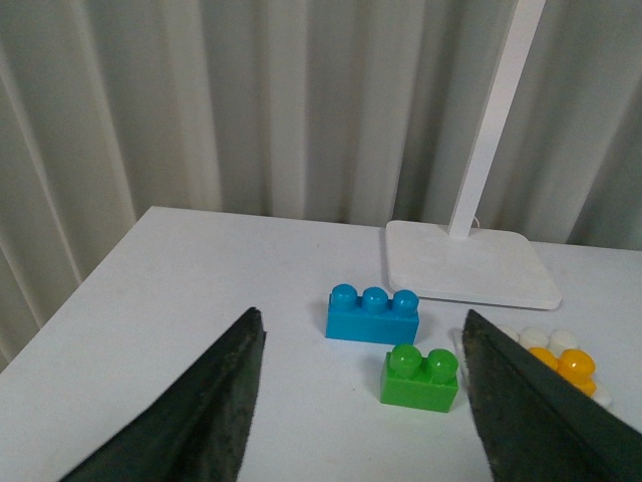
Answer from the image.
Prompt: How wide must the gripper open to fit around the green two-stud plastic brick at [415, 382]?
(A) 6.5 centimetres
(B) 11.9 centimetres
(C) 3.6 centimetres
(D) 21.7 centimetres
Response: A

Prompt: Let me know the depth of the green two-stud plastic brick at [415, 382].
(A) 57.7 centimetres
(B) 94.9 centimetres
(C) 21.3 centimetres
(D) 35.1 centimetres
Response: D

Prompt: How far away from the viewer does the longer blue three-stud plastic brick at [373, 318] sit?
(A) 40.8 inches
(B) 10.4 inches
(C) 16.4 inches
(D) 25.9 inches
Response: C

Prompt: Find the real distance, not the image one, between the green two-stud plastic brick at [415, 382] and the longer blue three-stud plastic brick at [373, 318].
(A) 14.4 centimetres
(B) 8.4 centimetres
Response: B

